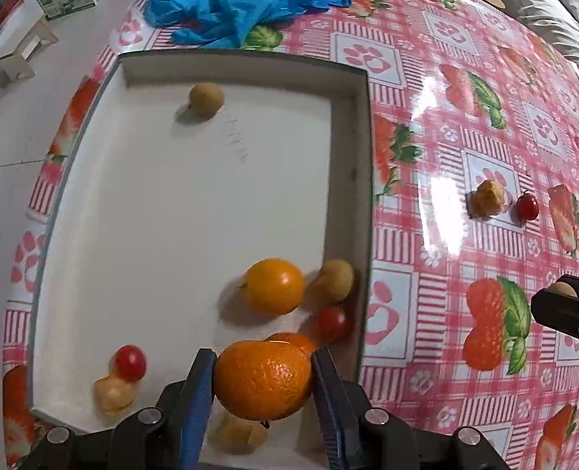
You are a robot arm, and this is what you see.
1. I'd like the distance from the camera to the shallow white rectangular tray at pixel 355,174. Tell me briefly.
Around 23.2 centimeters.
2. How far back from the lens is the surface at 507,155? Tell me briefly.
26.6 centimeters.
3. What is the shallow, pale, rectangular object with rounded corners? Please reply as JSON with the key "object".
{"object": "tray"}
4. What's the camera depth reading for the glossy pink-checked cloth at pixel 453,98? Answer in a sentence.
I'd estimate 27.7 centimeters.
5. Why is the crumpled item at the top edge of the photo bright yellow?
The crumpled item at the top edge is blue, not yellow.
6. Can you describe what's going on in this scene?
A dark gripper is holding an orange ball-like piece over a shallow white tray that contains more small round pieces in orange, red and tan. The tray sits on a shiny pink checked tablecloth printed with strawberries, where a couple more small pieces lie to the right. A crumpled blue item is at the top, and part of another dark device shows at the right edge.
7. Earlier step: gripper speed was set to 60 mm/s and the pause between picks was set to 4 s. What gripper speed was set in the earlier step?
60 mm/s
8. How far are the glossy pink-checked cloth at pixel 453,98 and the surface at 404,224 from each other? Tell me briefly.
Straight line: 17.0 centimeters.
